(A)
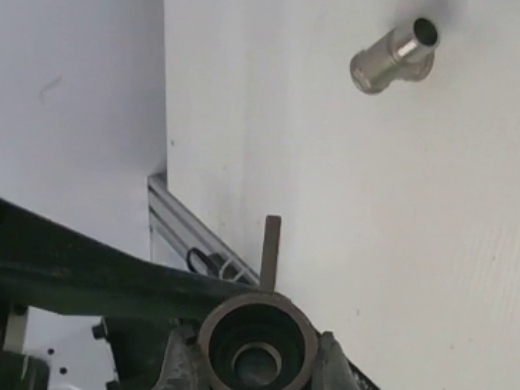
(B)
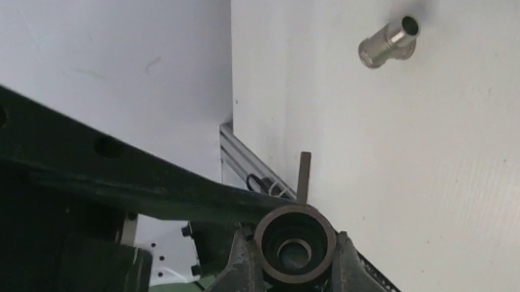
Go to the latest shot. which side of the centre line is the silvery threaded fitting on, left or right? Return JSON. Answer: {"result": "right"}
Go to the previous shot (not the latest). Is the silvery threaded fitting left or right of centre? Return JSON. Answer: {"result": "right"}
